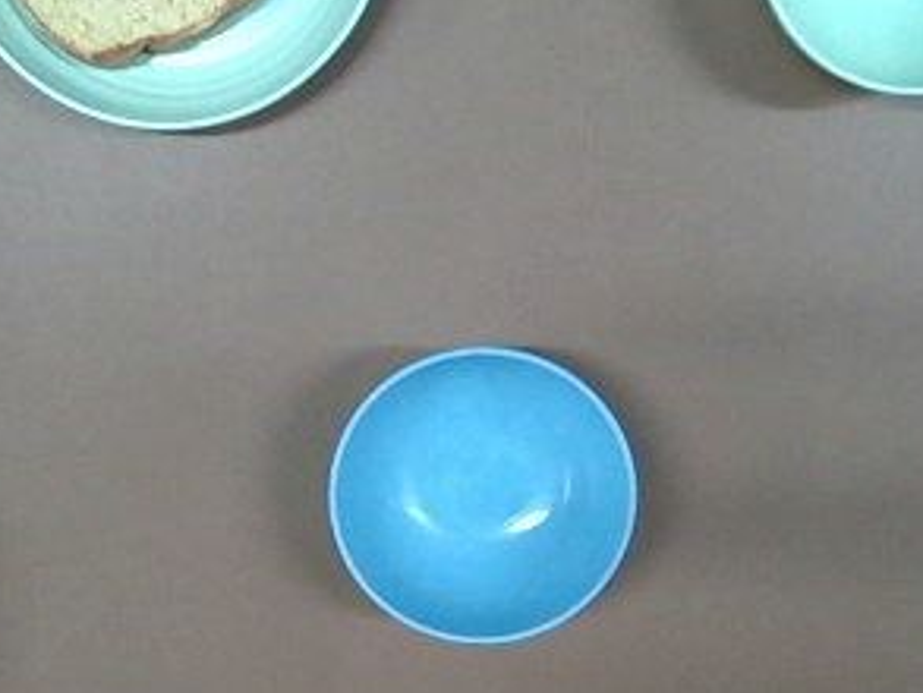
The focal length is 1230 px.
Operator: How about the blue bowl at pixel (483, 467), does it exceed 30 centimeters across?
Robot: No.
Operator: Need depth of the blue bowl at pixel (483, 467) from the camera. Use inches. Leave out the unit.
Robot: 22.3
